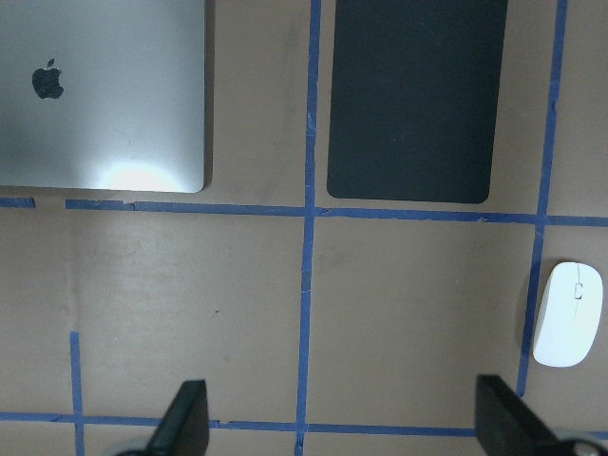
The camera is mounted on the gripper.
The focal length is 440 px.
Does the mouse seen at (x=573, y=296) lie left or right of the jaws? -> The mouse seen at (x=573, y=296)? right.
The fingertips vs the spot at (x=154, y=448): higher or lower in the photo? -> In the photo, the fingertips appear higher than the spot at (x=154, y=448).
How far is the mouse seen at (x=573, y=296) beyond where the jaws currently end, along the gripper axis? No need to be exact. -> Approx. 29 cm.
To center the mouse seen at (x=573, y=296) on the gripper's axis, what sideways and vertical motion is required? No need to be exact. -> It's 26 cm to the right and 4 cm down in the gripper's frame.
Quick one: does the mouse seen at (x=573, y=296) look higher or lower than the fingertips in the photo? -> The mouse seen at (x=573, y=296) is higher in the photo.
